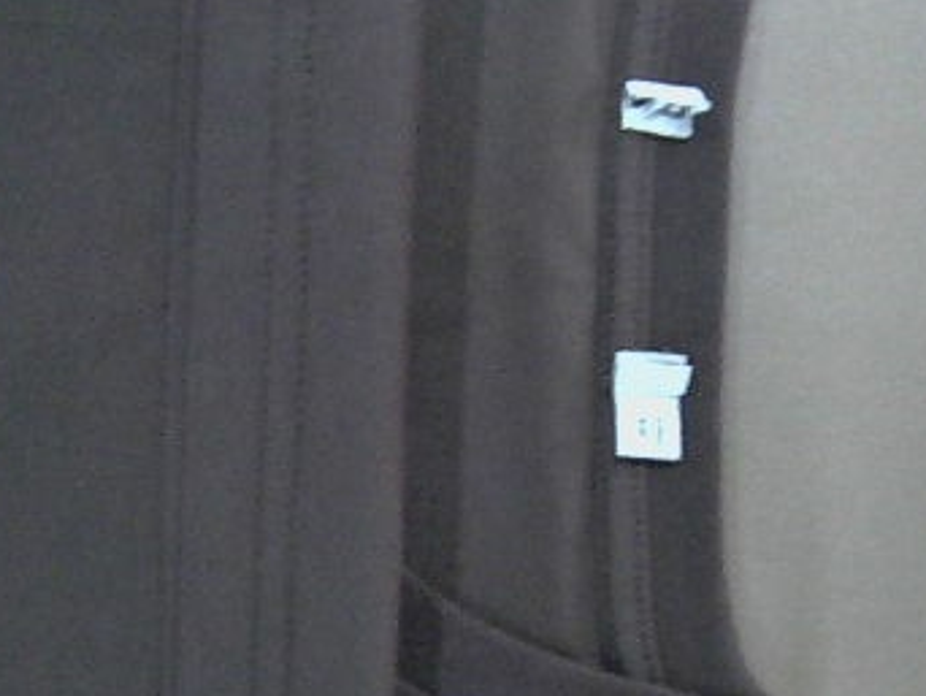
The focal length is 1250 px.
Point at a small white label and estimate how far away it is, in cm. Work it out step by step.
Position in the image: (648, 385)
Edges: (646, 457), (654, 352)
Size in the image = √((654 - 646)² + (457 - 352)²) = 105 px
Physical size ≈ 1.9 cm
Distance = focal length × physical size / size in the image = 1250 × 1.9 / 105 = 22.6 cm
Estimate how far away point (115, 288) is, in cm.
21.8
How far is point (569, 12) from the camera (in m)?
0.224
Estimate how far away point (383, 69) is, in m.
0.222
